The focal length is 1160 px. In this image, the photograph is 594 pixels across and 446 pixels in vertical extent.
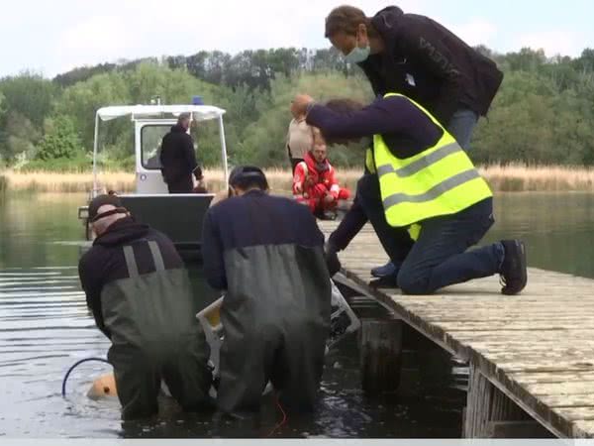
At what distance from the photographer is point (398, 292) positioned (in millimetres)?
6769

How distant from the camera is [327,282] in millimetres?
5859

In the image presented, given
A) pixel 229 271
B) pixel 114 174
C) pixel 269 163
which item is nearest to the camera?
pixel 229 271

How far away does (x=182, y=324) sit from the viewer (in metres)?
5.81

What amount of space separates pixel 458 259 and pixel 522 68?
7105cm

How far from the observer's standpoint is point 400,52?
6483mm

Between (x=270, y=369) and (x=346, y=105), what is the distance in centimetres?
152

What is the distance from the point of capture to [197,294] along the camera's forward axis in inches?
468

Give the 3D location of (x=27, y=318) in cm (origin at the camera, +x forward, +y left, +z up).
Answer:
(1003, 233, -83)

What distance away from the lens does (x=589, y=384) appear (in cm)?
409

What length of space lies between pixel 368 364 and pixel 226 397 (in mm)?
1557

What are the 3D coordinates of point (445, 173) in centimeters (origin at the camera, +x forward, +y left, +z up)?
(620, -79, 26)

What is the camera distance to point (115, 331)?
5759 mm

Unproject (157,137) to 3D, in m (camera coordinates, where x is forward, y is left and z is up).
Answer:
(16.91, 2.03, 1.25)

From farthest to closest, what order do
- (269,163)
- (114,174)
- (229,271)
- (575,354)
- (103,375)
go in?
(269,163)
(114,174)
(103,375)
(229,271)
(575,354)

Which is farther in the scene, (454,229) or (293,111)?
(293,111)

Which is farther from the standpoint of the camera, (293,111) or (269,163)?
(269,163)

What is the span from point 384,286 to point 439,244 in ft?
2.80

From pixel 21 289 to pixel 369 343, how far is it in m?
6.10

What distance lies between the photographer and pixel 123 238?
5884 mm

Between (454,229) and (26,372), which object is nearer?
(454,229)

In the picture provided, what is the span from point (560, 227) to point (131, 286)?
55.7 ft

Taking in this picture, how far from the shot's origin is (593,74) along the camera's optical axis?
72.9 metres
